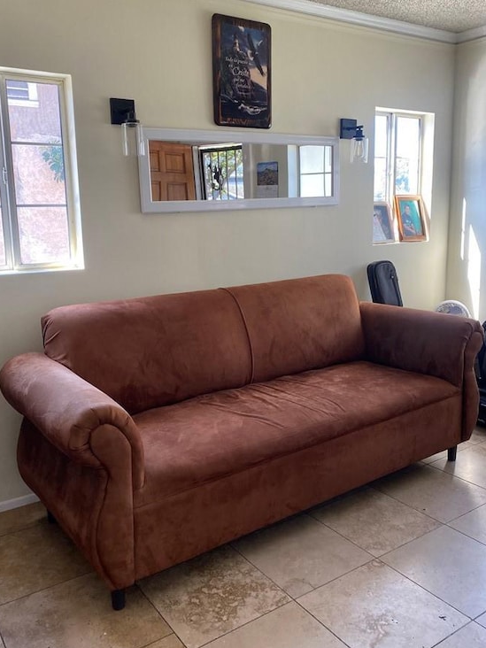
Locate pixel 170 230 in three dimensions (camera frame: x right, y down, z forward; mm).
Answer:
(-380, -490, 2829)

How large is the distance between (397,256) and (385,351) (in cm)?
109

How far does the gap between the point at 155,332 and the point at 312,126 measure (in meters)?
1.69

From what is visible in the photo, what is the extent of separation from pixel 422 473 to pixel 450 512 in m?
0.37

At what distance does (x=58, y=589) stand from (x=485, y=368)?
266cm

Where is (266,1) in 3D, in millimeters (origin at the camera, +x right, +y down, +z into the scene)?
(125, -1758, 2912)

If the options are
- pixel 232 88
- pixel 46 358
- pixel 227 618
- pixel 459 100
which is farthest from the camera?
pixel 459 100

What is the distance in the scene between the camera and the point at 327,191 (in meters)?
3.42

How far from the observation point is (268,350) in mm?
2800

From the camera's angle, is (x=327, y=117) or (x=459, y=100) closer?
(x=327, y=117)

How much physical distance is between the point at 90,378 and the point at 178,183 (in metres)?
1.14

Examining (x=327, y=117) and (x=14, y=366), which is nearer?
(x=14, y=366)

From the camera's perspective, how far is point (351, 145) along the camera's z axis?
347 centimetres

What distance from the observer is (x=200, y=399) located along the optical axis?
248 cm

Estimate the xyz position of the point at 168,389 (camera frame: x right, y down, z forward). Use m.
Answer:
(-0.33, 0.29, 2.44)

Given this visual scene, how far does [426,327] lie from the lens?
2.88 metres

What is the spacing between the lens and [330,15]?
125 inches

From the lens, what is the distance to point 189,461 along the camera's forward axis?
1.93 m

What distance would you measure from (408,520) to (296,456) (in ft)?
2.05

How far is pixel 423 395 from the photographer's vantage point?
8.70ft

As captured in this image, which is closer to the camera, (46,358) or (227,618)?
(227,618)

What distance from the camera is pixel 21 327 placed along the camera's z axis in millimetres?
2468

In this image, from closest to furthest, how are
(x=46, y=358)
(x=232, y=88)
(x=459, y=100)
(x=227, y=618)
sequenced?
(x=227, y=618) < (x=46, y=358) < (x=232, y=88) < (x=459, y=100)
